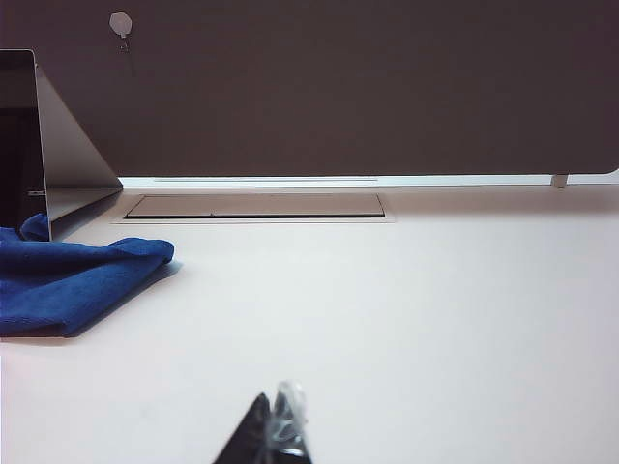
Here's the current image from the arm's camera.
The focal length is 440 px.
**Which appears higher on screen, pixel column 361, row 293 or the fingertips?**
pixel column 361, row 293

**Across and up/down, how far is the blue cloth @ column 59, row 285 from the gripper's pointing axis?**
23.9 centimetres to the left / 18.2 centimetres down

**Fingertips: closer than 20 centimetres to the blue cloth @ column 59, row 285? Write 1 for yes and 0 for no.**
0

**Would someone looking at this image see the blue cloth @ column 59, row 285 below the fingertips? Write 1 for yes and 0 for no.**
0

